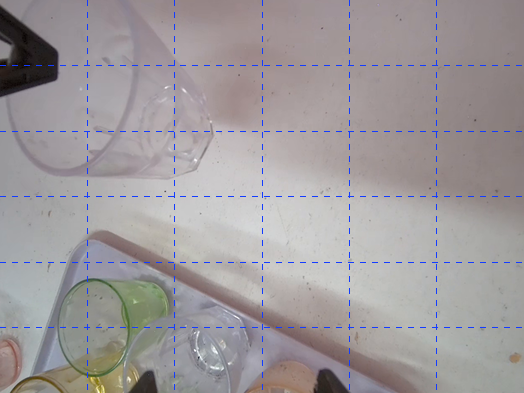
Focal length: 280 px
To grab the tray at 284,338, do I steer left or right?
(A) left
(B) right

(B) right

